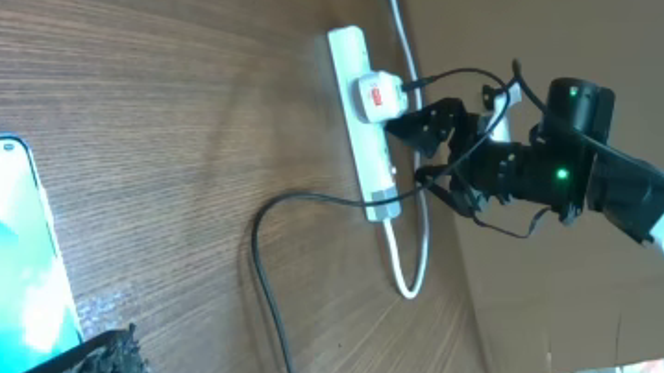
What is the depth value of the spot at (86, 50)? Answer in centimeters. About 31.0 centimeters.
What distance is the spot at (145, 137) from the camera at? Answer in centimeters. 33.7 centimeters or so.
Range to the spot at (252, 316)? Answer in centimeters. Depth: 39.5 centimeters.
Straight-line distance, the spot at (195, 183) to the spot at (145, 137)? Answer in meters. My estimate is 0.045 meters.
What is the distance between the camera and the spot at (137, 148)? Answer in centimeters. Around 33.0 centimeters.
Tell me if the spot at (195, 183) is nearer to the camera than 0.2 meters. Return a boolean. False
